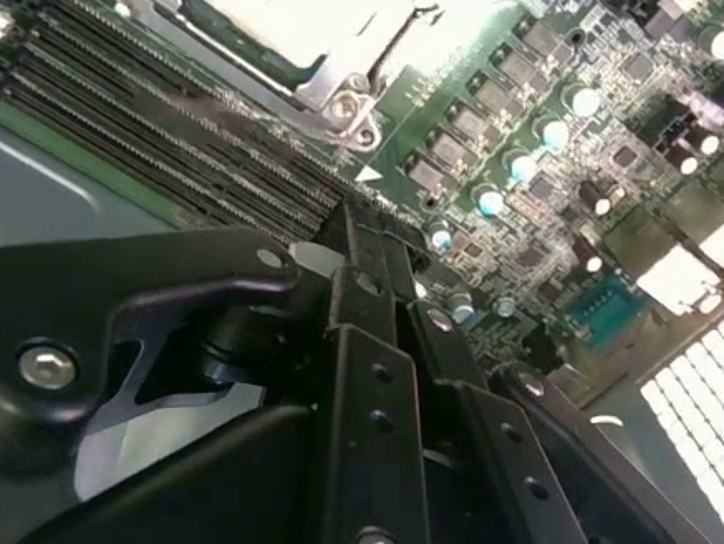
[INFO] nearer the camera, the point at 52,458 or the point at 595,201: The point at 52,458.
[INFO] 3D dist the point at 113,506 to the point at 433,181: 17 centimeters.
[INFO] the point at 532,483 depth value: 9 centimeters.
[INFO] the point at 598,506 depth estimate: 10 centimeters.
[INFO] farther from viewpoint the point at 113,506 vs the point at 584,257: The point at 584,257.
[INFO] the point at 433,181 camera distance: 21 centimeters.
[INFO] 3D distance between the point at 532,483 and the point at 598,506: 2 centimeters.
